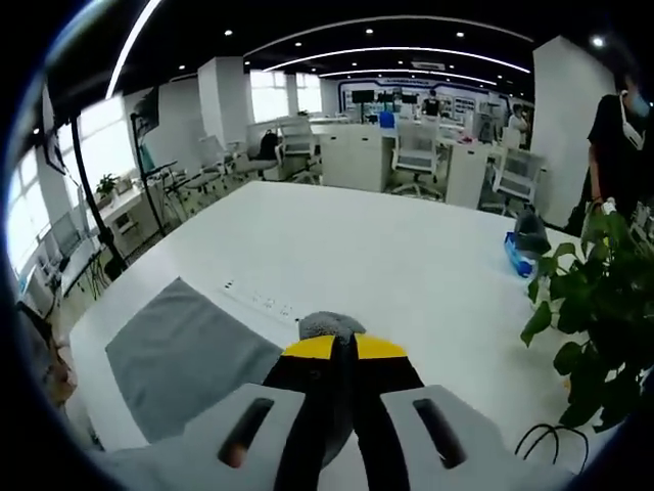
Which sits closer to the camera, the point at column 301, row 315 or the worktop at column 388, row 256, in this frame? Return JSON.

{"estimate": "point at column 301, row 315"}

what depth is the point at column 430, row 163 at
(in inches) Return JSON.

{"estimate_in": 81.8}

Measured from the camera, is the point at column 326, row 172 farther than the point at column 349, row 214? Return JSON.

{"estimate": true}

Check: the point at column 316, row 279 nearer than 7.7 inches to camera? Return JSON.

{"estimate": false}

